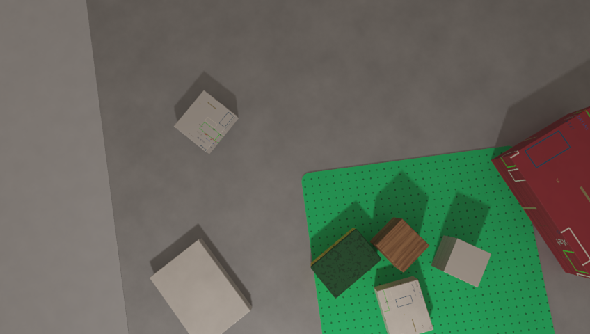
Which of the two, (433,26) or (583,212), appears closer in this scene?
(583,212)

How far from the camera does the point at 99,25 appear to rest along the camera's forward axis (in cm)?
65.8

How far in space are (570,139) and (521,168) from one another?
0.091 m

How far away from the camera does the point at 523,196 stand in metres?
0.577

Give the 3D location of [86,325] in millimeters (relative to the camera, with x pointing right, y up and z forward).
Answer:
(-793, -603, 1348)

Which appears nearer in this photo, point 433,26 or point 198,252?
point 198,252

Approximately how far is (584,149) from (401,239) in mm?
318

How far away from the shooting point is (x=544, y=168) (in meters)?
0.549

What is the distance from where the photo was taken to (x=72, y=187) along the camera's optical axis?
1408 millimetres

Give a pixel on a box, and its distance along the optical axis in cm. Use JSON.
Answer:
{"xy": [206, 122], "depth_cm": 60.6}

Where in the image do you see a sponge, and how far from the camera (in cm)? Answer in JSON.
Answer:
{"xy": [345, 262], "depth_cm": 56.3}

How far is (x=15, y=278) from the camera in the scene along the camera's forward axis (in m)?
1.375

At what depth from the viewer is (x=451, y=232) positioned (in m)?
0.598

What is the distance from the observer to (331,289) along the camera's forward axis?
0.559 metres

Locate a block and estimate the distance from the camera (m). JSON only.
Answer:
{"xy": [461, 259], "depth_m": 0.539}

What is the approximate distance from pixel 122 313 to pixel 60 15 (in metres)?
1.247

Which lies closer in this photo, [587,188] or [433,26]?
[587,188]

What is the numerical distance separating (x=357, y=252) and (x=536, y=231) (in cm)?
30.9

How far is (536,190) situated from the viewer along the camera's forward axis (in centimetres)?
54.6

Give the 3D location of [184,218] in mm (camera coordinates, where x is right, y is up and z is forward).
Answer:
(-191, -90, 615)
